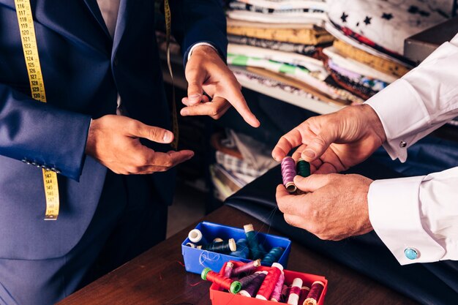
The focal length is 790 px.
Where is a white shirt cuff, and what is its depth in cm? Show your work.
Position in the image: (402, 219)
Opposite edges: (381, 180), (423, 262)
Span in the image = √((423 - 381)² + (262 - 180)²) = 92 px
True span ≈ 12.5 cm
Depth = focal length × true span / span in the image = 790 × 12.5 / 92 = 107.3 cm
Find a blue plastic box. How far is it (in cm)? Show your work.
Position in the image: (219, 260)
Opposite edges: (181, 252), (290, 241)
Span in the image = √((290 - 181)² + (252 - 241)²) = 110 px
True span ≈ 15.2 cm
Depth = focal length × true span / span in the image = 790 × 15.2 / 110 = 109.2 cm
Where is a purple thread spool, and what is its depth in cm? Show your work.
Position in the image: (289, 173)
Opposite edges: (287, 156), (290, 192)
Span in the image = √((290 - 287)² + (192 - 156)²) = 36 px
True span ≈ 5.2 cm
Depth = focal length × true span / span in the image = 790 × 5.2 / 36 = 114.1 cm
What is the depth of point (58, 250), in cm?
127.3
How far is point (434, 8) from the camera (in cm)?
163.6
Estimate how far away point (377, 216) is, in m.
1.073
